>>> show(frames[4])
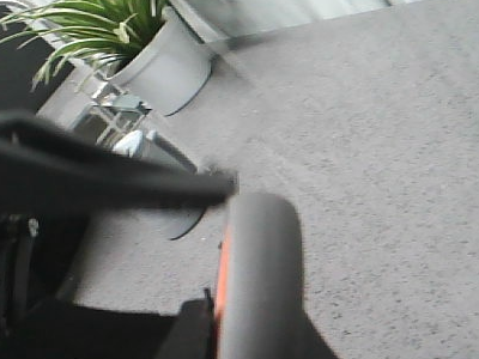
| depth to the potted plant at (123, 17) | 97 cm. |
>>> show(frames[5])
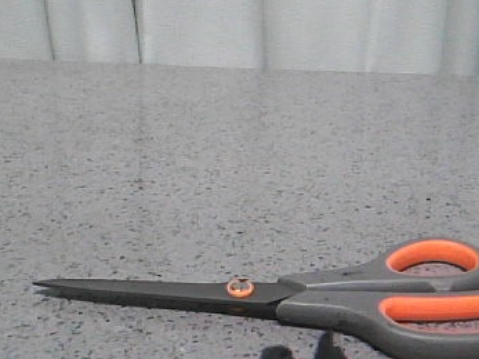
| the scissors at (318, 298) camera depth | 25 cm. |
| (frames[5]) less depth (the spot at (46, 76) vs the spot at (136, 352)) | The spot at (136, 352). |
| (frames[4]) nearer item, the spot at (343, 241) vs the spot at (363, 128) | The spot at (343, 241). |
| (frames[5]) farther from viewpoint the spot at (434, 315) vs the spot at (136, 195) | The spot at (136, 195). |
